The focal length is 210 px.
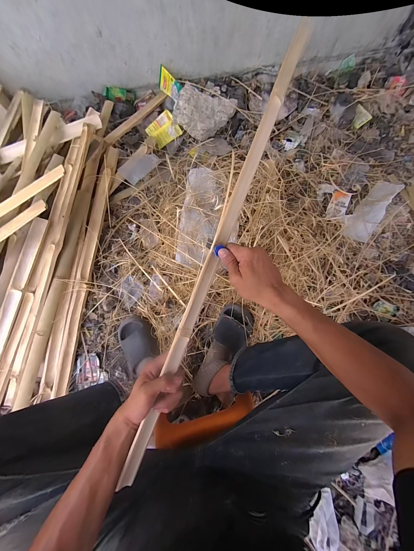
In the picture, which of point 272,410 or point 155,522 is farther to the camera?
point 272,410

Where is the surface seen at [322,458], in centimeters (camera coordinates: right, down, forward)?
(20.3, 32.2, 36.3)

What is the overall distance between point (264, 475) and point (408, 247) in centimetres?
85.2

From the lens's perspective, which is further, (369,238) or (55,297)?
(369,238)

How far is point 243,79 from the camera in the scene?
2.792ft

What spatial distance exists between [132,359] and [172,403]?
330 mm

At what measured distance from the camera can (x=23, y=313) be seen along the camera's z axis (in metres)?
0.637

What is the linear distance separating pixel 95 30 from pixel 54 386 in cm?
113.3

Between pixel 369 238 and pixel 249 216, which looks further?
pixel 369 238

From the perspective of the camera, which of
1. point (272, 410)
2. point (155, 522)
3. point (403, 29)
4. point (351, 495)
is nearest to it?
point (155, 522)

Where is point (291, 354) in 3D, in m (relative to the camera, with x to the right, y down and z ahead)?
(0.195, 0.182, 0.474)

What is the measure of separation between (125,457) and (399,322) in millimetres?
861

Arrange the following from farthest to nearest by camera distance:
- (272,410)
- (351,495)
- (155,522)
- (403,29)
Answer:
(403,29) → (351,495) → (272,410) → (155,522)

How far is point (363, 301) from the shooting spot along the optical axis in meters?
0.702

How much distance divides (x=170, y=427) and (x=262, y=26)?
1.334 meters

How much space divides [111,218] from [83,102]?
20.46 inches

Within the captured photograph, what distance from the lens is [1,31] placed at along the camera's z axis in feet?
2.087

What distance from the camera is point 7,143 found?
0.725 metres

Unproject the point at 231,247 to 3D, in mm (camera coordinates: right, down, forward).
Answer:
(44, -51, 372)

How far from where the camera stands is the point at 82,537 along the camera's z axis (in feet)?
0.977

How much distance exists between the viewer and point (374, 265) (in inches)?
28.78

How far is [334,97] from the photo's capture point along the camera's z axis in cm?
86.3

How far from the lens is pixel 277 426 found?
0.386 metres
